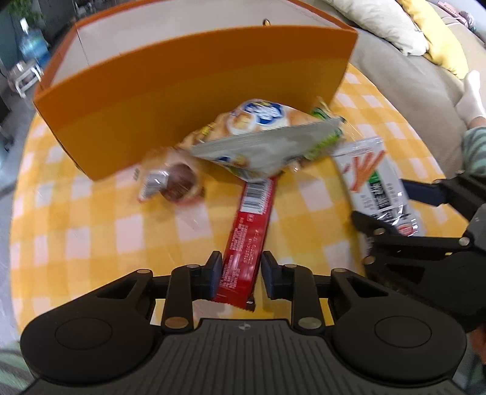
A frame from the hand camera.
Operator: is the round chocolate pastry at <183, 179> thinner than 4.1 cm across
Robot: yes
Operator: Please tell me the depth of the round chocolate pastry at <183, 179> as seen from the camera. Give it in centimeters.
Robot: 16.8
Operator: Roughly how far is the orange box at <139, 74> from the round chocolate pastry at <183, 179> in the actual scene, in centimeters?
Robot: 8.6
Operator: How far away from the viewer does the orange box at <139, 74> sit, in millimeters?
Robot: 125
